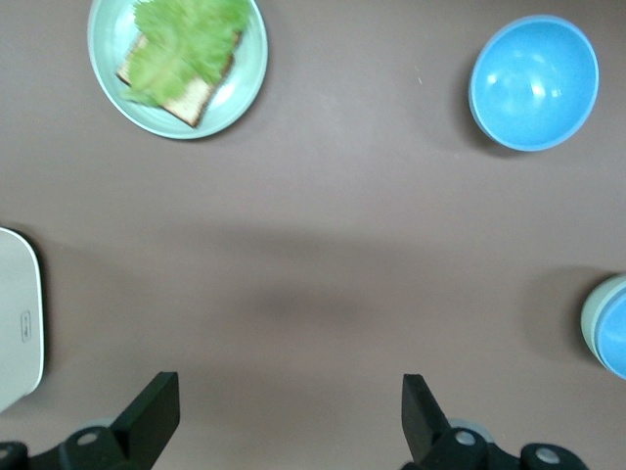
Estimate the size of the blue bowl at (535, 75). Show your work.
Physical size ≈ 13.3 cm
Edges: (479, 55), (590, 110)
Size in the image = √((590 − 479)² + (110 − 55)²) = 124 px
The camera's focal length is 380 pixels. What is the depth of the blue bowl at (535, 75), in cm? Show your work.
Distance from the camera = focal length × physical size ÷ size in the image = 380 × 13.3 ÷ 124 = 40.8 cm
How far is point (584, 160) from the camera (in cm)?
46.6
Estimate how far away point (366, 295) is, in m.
0.500
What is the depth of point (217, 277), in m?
0.498
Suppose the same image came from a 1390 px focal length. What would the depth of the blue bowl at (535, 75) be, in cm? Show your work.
Distance from the camera = focal length × physical size ÷ size in the image = 1390 × 13.3 ÷ 124 = 149.1 cm
